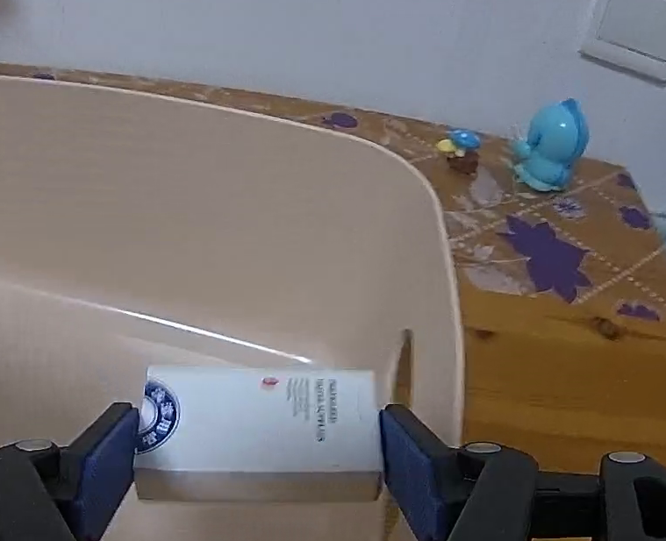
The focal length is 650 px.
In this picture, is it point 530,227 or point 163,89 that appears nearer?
point 530,227

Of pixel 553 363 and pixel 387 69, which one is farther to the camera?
pixel 387 69

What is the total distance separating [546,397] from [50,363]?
0.809 feet

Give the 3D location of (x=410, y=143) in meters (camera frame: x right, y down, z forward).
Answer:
(0.060, -0.097, 0.494)

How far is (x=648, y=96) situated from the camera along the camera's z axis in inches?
19.71

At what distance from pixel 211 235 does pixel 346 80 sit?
10.85 inches

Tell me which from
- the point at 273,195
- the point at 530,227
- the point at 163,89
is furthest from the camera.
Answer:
the point at 163,89

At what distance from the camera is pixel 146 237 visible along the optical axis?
0.937 ft

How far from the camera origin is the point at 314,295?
0.949 feet

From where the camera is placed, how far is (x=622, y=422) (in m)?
0.32

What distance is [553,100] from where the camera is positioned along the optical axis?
0.51m

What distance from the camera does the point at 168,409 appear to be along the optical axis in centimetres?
13.3

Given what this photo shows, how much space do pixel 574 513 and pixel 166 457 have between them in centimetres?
7.9

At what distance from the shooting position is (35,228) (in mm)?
288

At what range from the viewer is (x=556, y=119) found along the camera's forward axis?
44.3cm

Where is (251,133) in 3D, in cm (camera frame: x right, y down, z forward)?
(-3.1, -5.3, 25.0)

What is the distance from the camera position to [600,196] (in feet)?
1.60

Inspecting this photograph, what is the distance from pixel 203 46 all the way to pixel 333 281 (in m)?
0.30

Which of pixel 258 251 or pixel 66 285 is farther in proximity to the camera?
pixel 66 285

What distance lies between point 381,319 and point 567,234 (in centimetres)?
23.9

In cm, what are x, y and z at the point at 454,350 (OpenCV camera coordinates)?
(3.2, 2.1, 16.9)

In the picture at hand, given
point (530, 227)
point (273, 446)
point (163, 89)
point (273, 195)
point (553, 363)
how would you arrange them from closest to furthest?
1. point (273, 446)
2. point (273, 195)
3. point (553, 363)
4. point (530, 227)
5. point (163, 89)

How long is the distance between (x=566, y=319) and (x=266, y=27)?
31.0 cm
